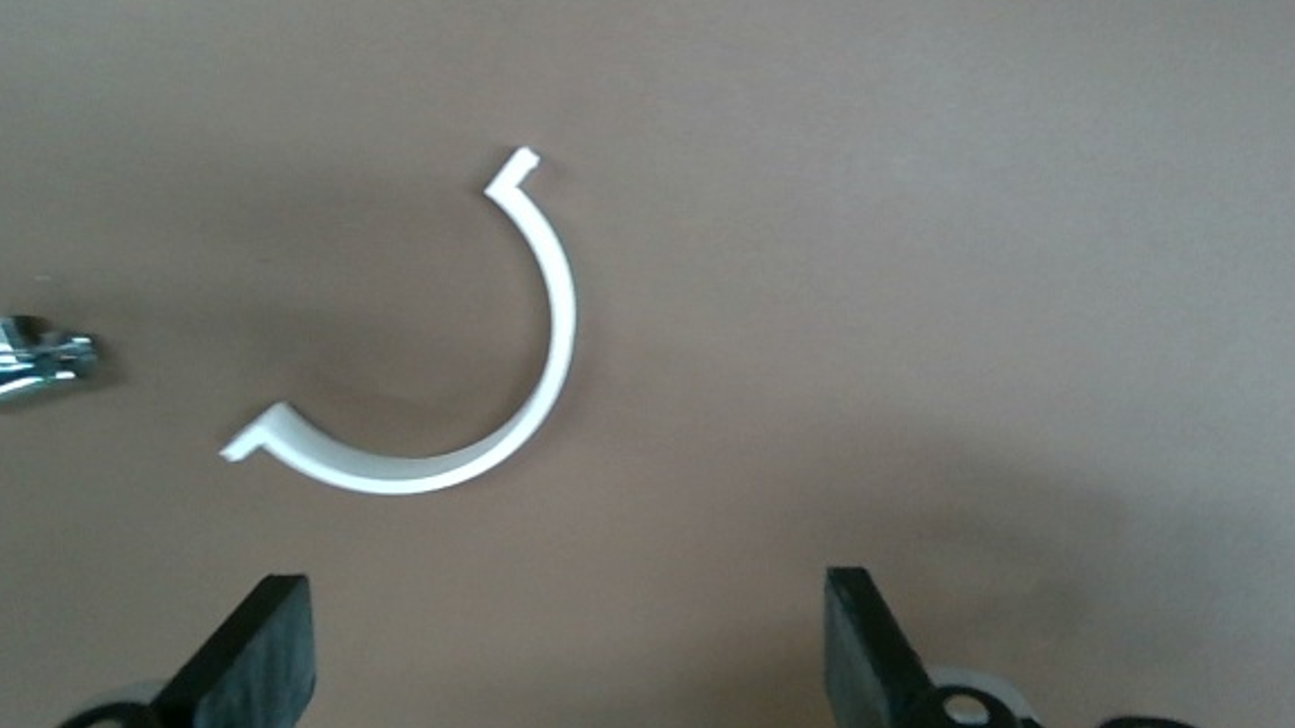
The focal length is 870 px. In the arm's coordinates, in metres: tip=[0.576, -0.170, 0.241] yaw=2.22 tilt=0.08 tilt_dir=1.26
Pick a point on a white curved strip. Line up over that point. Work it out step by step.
White curved strip: at (285, 433)
Where the gripper would land: (581, 314)
Offset right in the image ≈ -0.135 m
Offset up in the image ≈ -0.048 m
Image right, in the arm's axes = (cos(yaw), sin(yaw)) = (cos(2.22), sin(2.22)) = (-0.605, 0.797)
Image up, in the arm's axes = (-sin(yaw), cos(yaw)) = (-0.797, -0.605)
Move = offset right × image right + offset up × image up = -0.135 × (-0.605, 0.797) + (-0.048) × (-0.797, -0.605) = (0.120, -0.079) m
Target = tip + move = (0.576, -0.170) + (0.120, -0.079) = (0.696, -0.249) m
Distance to move = √(0.120² + (-0.079)²) = 0.144 m
Lined up already (within 0.02 m)? 0.144 ≥ 0.02, so no
